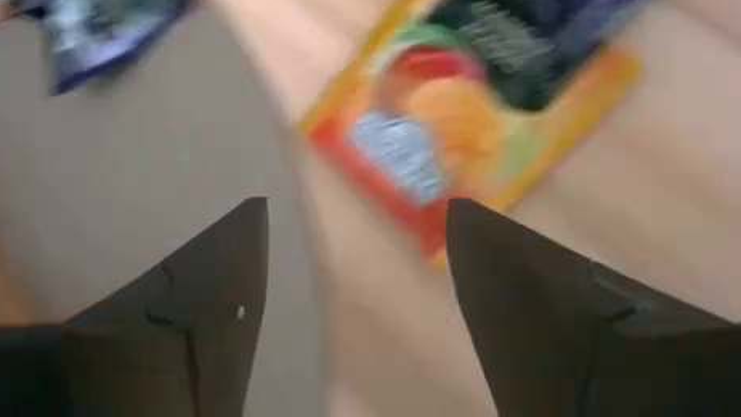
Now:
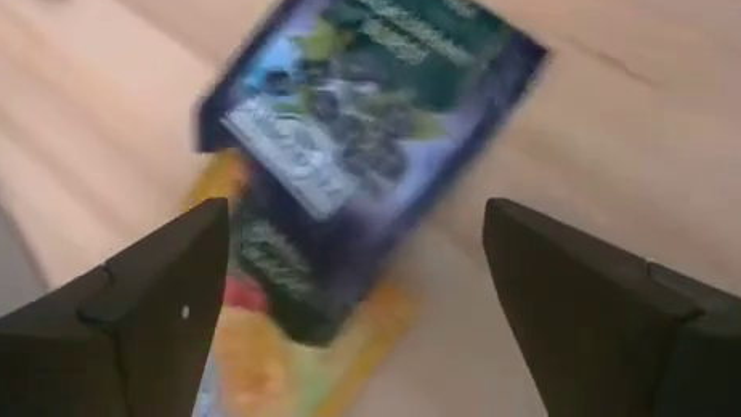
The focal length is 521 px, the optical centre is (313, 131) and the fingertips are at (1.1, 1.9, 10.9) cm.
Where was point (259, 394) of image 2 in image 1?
[470, 153]
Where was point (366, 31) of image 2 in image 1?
out of view
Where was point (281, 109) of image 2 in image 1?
out of view
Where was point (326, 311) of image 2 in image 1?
[543, 78]
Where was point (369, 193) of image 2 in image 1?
out of view
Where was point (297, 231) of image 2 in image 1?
[524, 0]
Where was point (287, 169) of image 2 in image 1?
out of view
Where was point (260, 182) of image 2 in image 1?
out of view
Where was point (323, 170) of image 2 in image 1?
out of view
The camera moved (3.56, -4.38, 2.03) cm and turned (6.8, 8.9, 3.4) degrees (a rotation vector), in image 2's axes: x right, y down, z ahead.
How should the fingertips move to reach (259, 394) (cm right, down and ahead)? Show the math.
In image 1: (470, 153)
Lens distortion: small
Corrected for the turn = (470, 153) rotated by (-6.8, -8.9, -3.4) degrees = (389, 207)
Disparity in y = 207 − 394 = -187 px
Pixels from centre = 207 − 131 = 76 px
Depth = (focal length × move down − pixels from centre × move ahead) ÷ disparity = (521 × (-4.38) − 76 × 2.03) ÷ (-187) = (-2281.98 − 154.28) ÷ (-187) = -2436.26 ÷ (-187) = 13.0 cm
Right of the camera = (x − centre x) × depth ÷ focal length = (259 − 313) × 13.0 ÷ 521 = -1.3 cm
Down from the camera = (y − centre y) × depth ÷ focal length = (394 − 131) × 13.0 ÷ 521 = 6.6 cm
From the fingertips = (right, down, depth) − fingertips = (-1.3, 6.6, 13.0) − (1.1, 1.9, 10.9) = (-2.4, 4.7, 2.1) cm
Would closing now pinch that exact spot? no
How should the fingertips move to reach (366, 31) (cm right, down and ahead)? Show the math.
In image 1: out of view, so can't triangulate
Estimated depth ≈ 13.0 cm
Right of the camera = (x − centre x) × depth ÷ focal length = (366 − 313) × 13.0 ÷ 521 = 1.3 cm
Down from the camera = (y − centre y) × depth ÷ focal length = (31 − 131) × 13.0 ÷ 521 = -2.5 cm
From the fingertips = (right, down, depth) − fingertips = (1.3, -2.5, 13.0) − (1.1, 1.9, 10.9) = (0.2, -4.4, 2.1) cm
Would closing now pinch that exact spot? no
